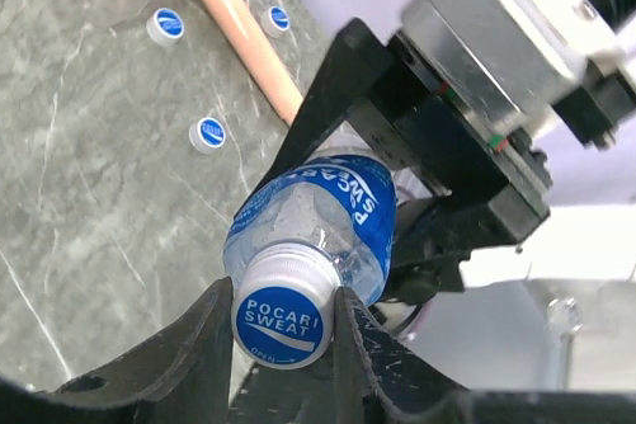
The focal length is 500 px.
Query: Using a heat-style depth colormap where near is light and far is dark, would the white cap @ [286, 295] or the bottle cap @ [206, 135] be the darker patch? Answer the white cap @ [286, 295] or the bottle cap @ [206, 135].
Result: the bottle cap
Query: Reading the image from its top edge downward, does the bottle cap @ [206, 135] come before the white cap @ [286, 295]?
Result: yes
Query: When painting this scene from back to front, would the bottle cap @ [206, 135] be painted after the white cap @ [286, 295]?
Result: no
Query: If this photo were printed on thin paper and viewed from the front, which side would the bottle cap @ [206, 135] be on, left or right?
Result: left
